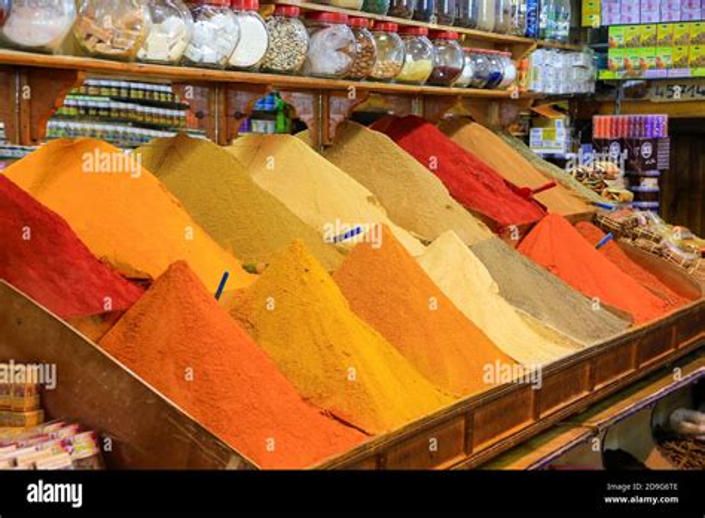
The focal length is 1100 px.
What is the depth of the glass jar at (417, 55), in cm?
374.2
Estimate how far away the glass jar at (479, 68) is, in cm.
419.9
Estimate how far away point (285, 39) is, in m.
3.119
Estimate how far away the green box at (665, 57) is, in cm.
592.6
